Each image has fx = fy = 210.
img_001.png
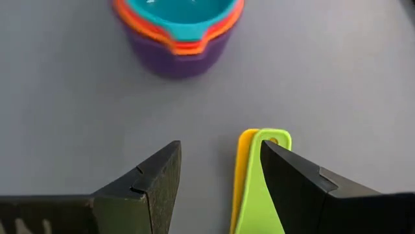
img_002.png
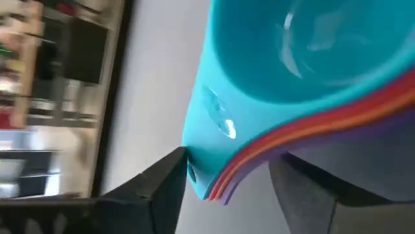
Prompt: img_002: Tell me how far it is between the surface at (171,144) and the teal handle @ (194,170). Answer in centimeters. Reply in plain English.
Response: The surface at (171,144) and the teal handle @ (194,170) sit about 10.3 centimetres from each other.

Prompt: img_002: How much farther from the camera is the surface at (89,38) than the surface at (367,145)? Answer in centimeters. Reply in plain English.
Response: Along the optical axis, the surface at (89,38) is offset behind the surface at (367,145) by 230.1 centimetres.

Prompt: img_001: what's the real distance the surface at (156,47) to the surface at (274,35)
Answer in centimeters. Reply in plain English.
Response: The segment joining the surface at (156,47) and the surface at (274,35) has a length of 11.8 centimetres.

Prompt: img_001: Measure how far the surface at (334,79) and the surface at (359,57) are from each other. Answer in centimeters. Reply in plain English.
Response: The distance separating the surface at (334,79) and the surface at (359,57) is roughly 3.9 centimetres.

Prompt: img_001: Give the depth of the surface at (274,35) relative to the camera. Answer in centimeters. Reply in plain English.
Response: Along the camera's viewing axis, the surface at (274,35) is 18.9 centimetres out.

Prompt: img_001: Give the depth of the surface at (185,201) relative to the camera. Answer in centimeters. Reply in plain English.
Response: The surface at (185,201) sits 14.0 centimetres from the camera.

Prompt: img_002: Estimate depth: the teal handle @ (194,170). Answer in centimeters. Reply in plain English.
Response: From where the picture was taken, the teal handle @ (194,170) is about 10.2 centimetres away.

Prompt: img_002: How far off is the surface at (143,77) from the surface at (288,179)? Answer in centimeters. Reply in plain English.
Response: As the crow flies, the surface at (288,179) to the surface at (143,77) is 21.9 centimetres.

